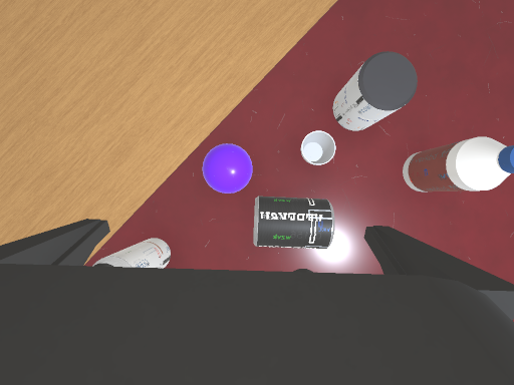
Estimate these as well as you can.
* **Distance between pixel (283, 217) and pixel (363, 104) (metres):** 0.178
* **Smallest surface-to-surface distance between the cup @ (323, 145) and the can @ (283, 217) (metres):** 0.050
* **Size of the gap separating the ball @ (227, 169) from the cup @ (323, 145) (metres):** 0.076
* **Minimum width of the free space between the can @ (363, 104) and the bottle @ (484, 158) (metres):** 0.083
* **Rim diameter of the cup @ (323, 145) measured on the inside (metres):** 0.049
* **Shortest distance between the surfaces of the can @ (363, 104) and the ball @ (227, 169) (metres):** 0.155
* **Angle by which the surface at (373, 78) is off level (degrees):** 0
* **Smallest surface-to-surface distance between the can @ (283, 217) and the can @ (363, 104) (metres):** 0.122
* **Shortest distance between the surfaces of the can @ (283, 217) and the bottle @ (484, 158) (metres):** 0.141
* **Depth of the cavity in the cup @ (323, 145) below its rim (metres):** 0.036
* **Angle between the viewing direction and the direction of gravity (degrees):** 1
